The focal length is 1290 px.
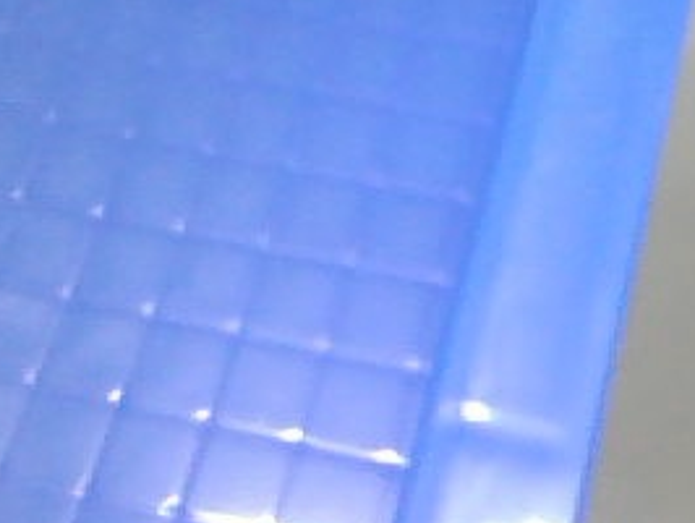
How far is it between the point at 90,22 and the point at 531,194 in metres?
0.211

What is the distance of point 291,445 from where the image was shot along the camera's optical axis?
27.3 centimetres

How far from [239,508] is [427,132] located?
0.108m

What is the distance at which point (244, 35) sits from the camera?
0.307m

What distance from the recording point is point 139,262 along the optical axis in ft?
0.921

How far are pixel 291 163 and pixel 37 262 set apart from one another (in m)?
0.060

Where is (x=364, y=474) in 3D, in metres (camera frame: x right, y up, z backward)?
(0.004, -0.051, -0.308)

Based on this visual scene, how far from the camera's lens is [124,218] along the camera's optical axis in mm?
287

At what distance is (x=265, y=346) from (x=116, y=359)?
31mm

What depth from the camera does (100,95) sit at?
31.4cm

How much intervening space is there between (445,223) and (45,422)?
0.110m

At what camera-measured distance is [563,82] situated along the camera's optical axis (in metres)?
0.146

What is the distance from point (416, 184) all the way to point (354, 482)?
73 millimetres

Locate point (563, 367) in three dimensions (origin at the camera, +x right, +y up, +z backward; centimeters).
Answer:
(2.0, -1.0, -12.0)

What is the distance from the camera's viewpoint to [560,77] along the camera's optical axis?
0.148 m

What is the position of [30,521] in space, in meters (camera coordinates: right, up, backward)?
(-0.062, -0.051, -0.256)

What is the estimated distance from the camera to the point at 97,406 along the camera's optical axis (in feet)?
0.877

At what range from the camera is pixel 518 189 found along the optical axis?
0.469ft
